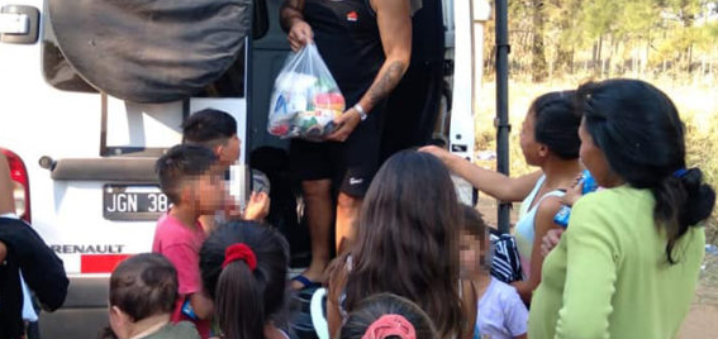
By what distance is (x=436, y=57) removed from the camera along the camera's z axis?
518 cm

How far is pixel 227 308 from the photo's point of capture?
2.62m

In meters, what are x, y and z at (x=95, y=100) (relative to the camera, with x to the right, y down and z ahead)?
(-1.14, -0.30, 4.02)

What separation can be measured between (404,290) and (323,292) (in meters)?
0.60

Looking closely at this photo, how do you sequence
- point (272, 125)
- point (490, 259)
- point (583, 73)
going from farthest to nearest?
point (583, 73)
point (272, 125)
point (490, 259)

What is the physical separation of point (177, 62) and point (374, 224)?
1499 millimetres

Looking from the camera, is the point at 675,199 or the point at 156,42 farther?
the point at 156,42

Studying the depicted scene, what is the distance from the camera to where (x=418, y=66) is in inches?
207

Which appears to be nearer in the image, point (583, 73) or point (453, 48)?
point (453, 48)

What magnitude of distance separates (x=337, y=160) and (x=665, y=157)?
2238 mm

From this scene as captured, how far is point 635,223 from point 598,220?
12 centimetres

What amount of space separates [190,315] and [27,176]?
1337 mm

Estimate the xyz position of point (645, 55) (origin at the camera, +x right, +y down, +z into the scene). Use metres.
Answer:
(6.40, -2.58, 22.44)

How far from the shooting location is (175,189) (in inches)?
132

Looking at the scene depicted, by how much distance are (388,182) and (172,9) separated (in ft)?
5.06

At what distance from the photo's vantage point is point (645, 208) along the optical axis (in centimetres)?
274

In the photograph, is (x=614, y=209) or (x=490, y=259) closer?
(x=614, y=209)

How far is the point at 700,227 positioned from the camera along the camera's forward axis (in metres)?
2.93

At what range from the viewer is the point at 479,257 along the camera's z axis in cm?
316

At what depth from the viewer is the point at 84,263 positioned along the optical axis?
13.2 feet

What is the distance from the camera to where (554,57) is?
78.2 ft

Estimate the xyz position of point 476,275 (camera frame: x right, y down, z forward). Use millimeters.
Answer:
(393, 358, 3277)

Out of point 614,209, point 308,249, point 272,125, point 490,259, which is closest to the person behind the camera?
point 614,209
